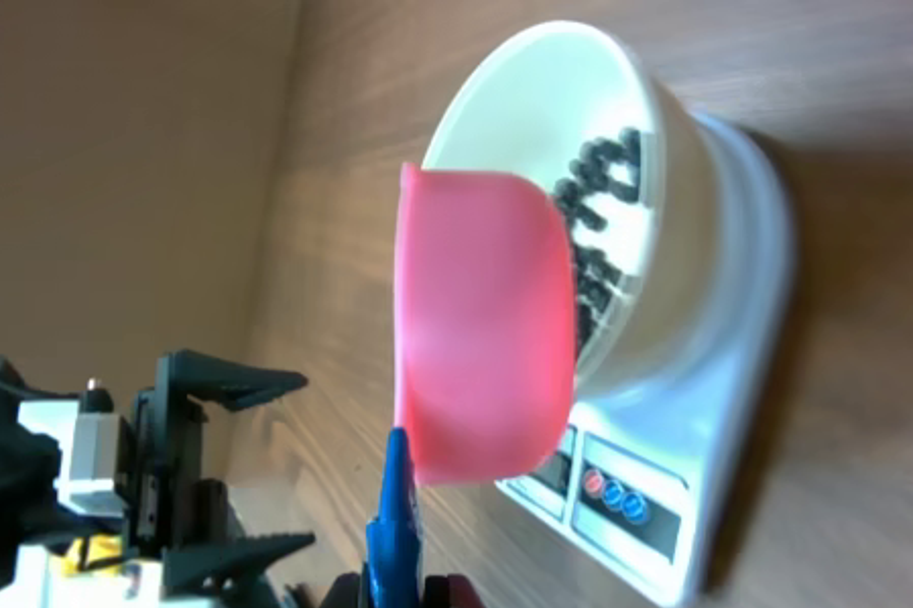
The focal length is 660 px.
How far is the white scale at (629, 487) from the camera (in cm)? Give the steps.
Real span ≈ 18.9 cm
Edges: (590, 553), (783, 193)
Span in the image = √((783 − 590)² + (553 − 193)²) = 408 px
Distance = focal length × real span ÷ span in the image = 660 × 18.9 ÷ 408 = 30.6 cm
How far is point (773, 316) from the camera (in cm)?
26.9
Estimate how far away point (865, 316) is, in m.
0.247
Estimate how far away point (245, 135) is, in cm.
95.7
